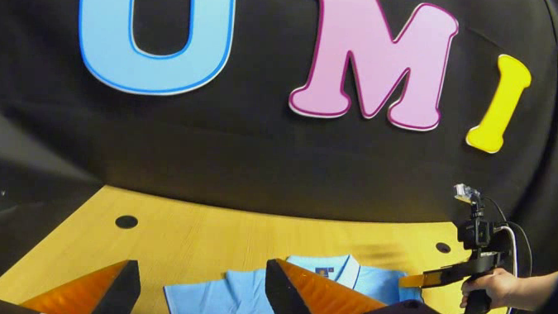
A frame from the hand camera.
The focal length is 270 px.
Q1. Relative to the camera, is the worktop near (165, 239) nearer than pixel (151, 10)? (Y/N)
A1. N

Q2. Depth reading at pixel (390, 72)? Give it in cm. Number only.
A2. 43.7

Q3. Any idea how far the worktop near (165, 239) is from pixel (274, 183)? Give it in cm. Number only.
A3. 27.0

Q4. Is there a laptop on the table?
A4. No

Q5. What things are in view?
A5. A wooden table with a blue collared shirt on it, a black backdrop with large colourful letters, orange and black gripper fingers, and a hand holding another gripper device.

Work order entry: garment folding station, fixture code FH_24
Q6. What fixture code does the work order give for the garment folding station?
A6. FH_24

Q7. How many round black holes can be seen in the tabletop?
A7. Two

